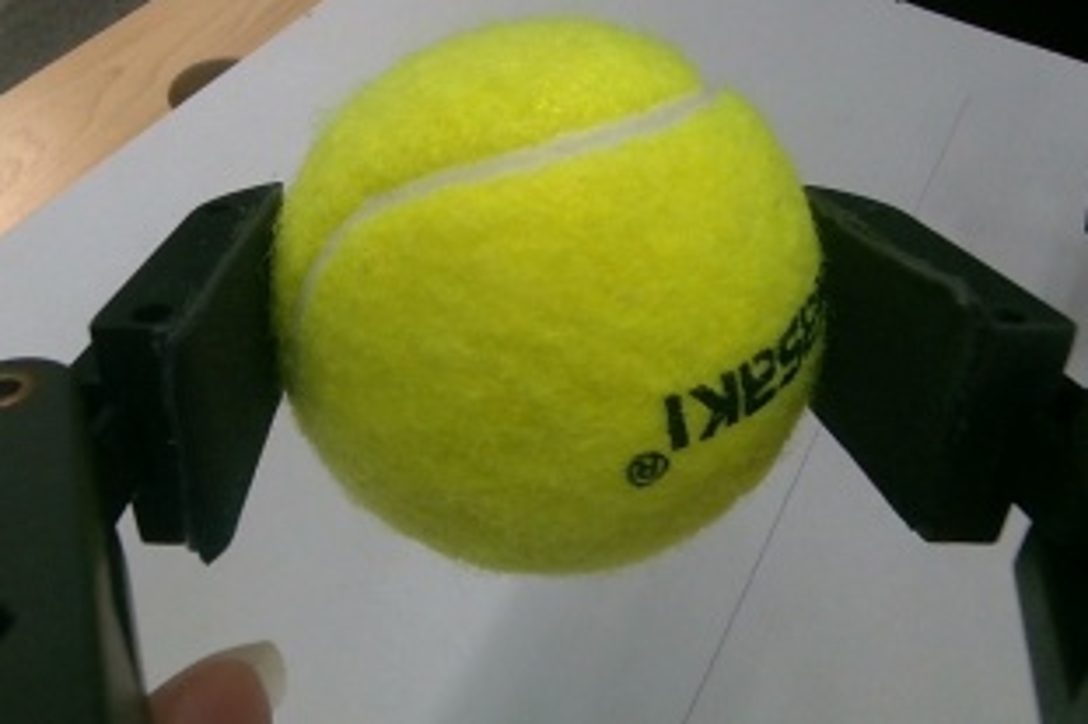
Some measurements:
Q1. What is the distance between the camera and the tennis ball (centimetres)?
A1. 7.8 centimetres.

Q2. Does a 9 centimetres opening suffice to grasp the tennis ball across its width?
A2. Yes.

